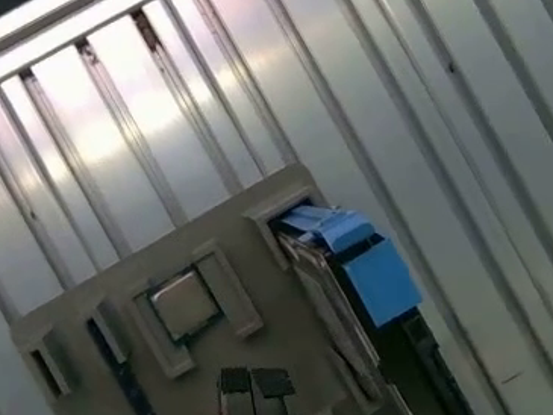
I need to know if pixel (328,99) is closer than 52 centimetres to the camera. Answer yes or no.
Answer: Yes
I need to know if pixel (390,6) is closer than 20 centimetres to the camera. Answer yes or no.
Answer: No
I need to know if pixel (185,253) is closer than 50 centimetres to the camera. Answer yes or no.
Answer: Yes
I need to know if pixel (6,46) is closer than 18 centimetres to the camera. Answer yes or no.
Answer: No
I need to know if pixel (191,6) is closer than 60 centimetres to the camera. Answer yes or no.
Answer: Yes
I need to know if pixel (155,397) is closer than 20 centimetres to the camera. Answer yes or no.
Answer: No
